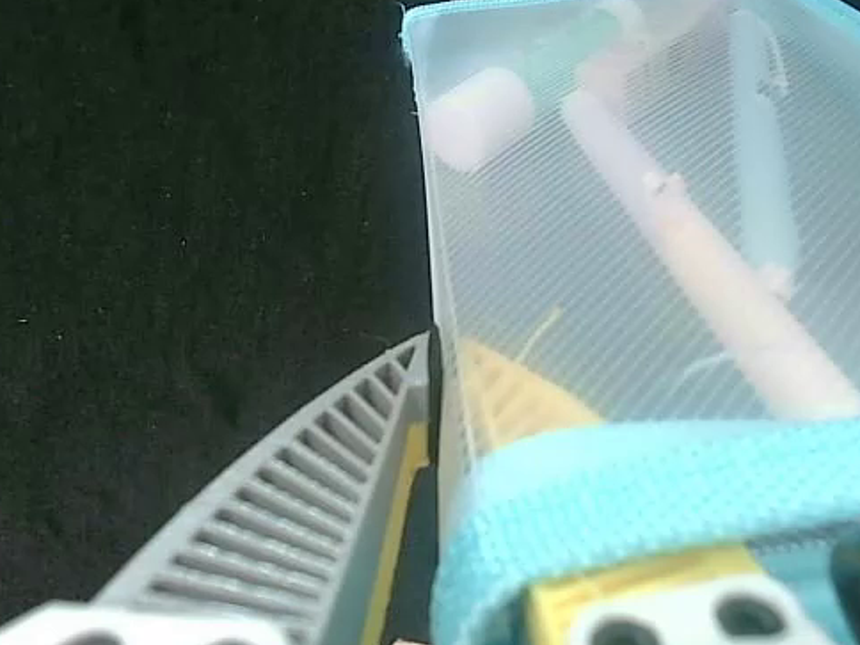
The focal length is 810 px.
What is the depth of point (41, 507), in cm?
28.1
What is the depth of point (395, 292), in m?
0.279
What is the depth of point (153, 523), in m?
0.281
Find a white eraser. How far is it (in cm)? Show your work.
Location: (477, 116)
Endpoints: (432, 150), (527, 87)
Apparent size = √((527 − 432)² + (150 − 87)²) = 114 px
True size ≈ 3.7 cm
Depth = focal length × true size ÷ apparent size = 810 × 3.7 ÷ 114 = 26.3 cm
